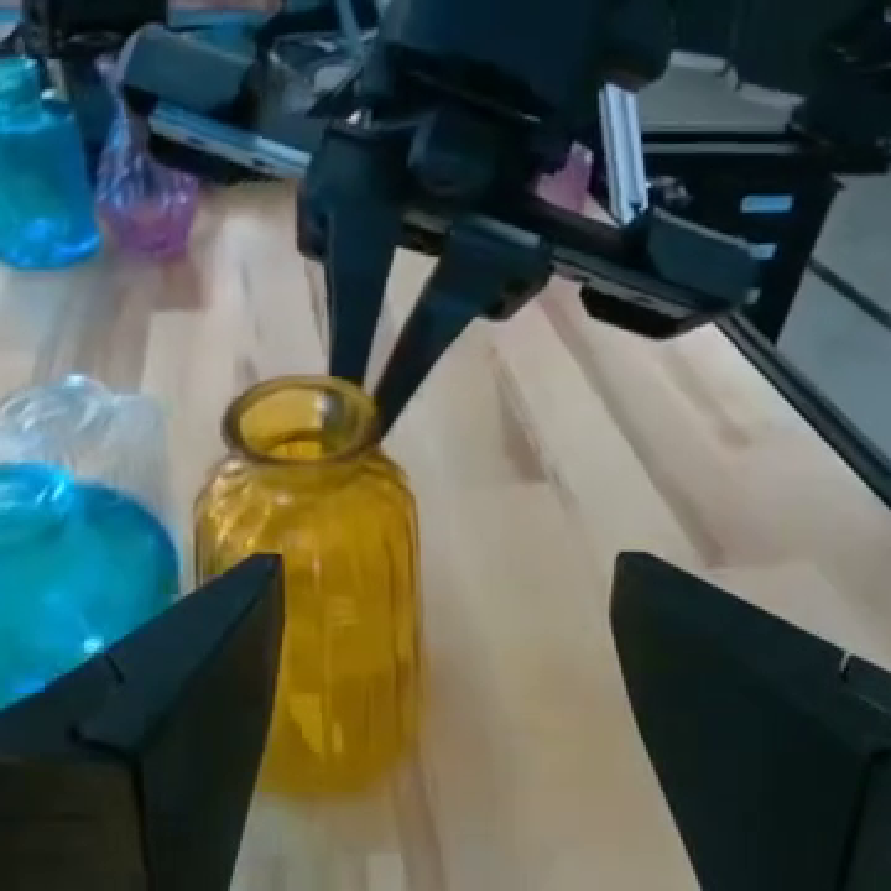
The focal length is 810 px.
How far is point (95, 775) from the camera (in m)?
0.050
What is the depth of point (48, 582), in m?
0.168
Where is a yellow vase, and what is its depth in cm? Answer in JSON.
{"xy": [308, 595], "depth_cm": 18.5}
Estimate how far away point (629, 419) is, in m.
0.381
